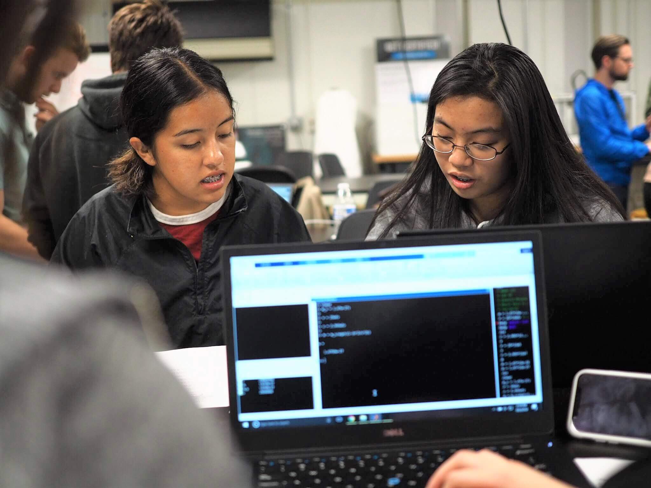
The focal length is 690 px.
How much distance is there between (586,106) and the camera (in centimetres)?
456

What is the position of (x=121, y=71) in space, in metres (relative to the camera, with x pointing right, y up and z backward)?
(-0.67, 0.56, -2.25)

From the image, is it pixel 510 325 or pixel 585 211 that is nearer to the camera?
pixel 510 325

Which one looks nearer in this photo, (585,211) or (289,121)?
(585,211)

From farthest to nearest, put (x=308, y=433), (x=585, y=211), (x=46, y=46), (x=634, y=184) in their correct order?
(x=634, y=184)
(x=585, y=211)
(x=308, y=433)
(x=46, y=46)

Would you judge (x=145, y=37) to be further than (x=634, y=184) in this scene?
No

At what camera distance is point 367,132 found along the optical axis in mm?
8117

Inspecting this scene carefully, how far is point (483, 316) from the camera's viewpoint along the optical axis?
3.21 feet

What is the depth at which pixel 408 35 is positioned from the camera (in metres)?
8.08

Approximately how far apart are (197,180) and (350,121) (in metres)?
6.20

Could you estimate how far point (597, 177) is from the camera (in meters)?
1.59

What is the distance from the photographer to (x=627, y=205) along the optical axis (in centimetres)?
469

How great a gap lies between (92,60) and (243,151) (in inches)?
100

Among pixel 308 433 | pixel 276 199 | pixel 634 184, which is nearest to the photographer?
pixel 308 433

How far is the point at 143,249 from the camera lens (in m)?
1.64

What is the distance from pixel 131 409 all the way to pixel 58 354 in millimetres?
45

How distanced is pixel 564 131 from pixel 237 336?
1.02 metres

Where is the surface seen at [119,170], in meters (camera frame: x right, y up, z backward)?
(-0.54, 0.19, -1.80)

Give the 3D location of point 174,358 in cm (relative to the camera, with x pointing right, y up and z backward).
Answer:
(-28, -21, -127)

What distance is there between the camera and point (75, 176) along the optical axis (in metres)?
2.20

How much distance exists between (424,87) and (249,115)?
208 centimetres

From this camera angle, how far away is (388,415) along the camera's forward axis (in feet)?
3.18

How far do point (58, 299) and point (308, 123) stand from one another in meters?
7.92
